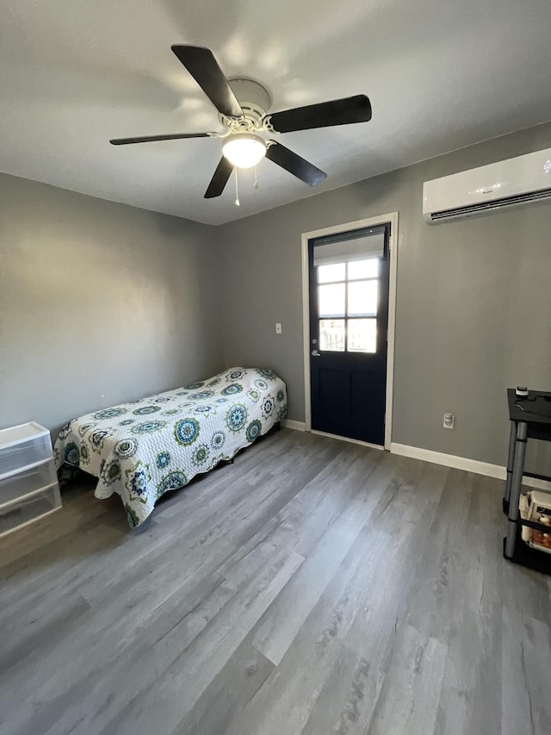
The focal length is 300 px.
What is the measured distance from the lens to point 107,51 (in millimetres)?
1229

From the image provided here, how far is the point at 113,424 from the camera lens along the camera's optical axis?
2285 mm

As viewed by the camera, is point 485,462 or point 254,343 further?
point 254,343

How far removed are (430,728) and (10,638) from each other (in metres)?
1.70

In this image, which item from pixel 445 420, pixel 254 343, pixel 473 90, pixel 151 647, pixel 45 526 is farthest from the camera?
pixel 254 343

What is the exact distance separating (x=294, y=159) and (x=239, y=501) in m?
2.19

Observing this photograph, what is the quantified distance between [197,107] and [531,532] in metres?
2.87

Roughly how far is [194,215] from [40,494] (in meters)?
2.88

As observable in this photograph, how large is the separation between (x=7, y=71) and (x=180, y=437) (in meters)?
2.08

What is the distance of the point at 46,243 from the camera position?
234cm

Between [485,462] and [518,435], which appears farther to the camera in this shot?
[485,462]

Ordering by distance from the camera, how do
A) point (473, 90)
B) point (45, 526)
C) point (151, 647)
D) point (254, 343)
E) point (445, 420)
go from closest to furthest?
1. point (151, 647)
2. point (473, 90)
3. point (45, 526)
4. point (445, 420)
5. point (254, 343)

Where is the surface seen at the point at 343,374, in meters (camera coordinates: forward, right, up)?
(2.97, 0.68, -0.07)

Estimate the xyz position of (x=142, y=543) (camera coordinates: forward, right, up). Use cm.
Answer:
(184, -81, -107)

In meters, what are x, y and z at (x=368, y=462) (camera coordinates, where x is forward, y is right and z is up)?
(2.63, 0.81, -0.83)

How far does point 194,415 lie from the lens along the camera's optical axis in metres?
2.41

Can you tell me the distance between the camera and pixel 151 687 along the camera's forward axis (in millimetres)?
1130

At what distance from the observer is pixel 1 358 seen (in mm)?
2195

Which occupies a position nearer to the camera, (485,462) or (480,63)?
(480,63)

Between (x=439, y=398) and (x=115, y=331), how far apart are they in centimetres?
293

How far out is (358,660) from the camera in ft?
3.89

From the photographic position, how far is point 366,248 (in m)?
2.63

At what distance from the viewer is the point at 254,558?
169 centimetres
